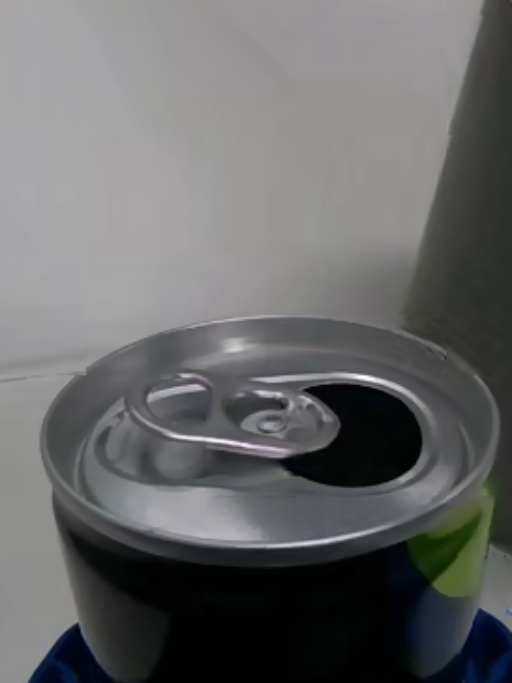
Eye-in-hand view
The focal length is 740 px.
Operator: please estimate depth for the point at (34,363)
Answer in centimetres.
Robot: 37.5 centimetres
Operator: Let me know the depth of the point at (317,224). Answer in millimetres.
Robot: 463 millimetres
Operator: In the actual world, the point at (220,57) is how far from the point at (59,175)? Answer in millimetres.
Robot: 178 millimetres
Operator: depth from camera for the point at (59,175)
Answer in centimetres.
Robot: 46.2 centimetres
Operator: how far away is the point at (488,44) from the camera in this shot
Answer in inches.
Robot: 9.8 inches
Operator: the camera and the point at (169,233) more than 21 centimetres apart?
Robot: Yes
